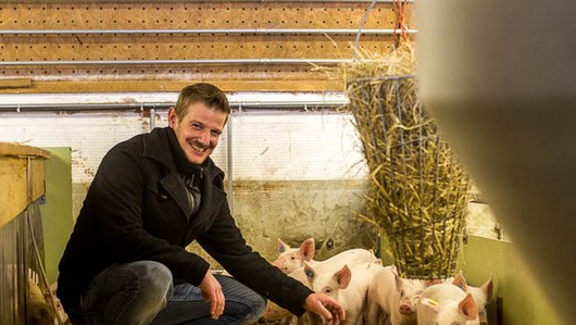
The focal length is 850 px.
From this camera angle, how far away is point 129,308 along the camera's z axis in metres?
3.13

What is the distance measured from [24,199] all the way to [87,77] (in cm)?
315

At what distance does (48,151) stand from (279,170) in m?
1.75

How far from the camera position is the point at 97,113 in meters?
6.09

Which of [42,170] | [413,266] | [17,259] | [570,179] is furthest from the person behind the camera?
[42,170]

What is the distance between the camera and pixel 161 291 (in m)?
3.16

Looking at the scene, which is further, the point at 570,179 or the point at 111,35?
the point at 111,35

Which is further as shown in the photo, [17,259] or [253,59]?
[253,59]

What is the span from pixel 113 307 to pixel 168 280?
8.9 inches

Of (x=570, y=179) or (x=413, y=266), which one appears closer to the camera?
(x=570, y=179)

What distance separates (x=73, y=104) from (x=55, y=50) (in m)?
0.46

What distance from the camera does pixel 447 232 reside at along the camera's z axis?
3745mm

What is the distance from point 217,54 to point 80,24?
3.35ft

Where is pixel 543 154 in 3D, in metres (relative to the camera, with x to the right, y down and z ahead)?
(0.20, -0.01, 0.66)

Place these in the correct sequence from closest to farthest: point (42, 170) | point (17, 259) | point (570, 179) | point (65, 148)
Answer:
point (570, 179) < point (17, 259) < point (42, 170) < point (65, 148)

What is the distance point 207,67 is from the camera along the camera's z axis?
6.33 metres

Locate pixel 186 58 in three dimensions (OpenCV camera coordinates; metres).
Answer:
(-0.76, -0.78, 6.31)

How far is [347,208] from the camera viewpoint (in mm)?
6369

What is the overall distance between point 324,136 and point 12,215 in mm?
3979

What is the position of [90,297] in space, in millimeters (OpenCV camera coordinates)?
(-770, 526, 3292)

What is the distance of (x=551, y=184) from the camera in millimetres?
667

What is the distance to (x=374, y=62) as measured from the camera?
146 inches

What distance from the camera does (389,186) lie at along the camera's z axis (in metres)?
3.68
